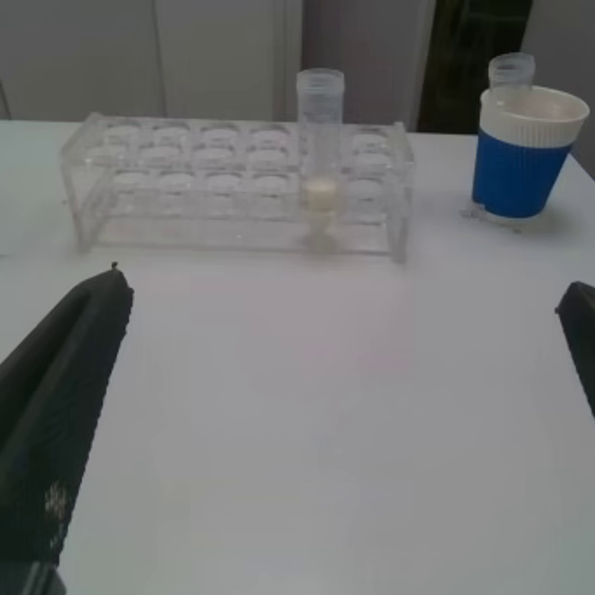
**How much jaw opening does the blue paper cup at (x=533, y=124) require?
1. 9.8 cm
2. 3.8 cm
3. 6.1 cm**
3

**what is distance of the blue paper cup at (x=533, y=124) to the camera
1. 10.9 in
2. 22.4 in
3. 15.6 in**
3

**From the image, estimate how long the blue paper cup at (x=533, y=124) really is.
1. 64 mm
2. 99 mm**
2

